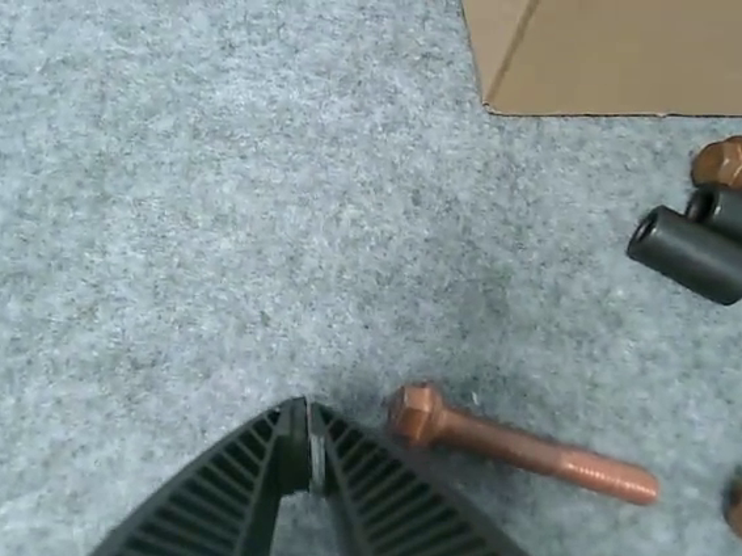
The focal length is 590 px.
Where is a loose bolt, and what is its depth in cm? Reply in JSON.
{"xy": [517, 447], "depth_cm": 15.7}
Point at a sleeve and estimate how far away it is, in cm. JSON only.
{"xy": [694, 253], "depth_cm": 18.0}
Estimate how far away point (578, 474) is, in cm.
15.7
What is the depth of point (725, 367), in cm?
18.4
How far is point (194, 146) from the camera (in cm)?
19.1
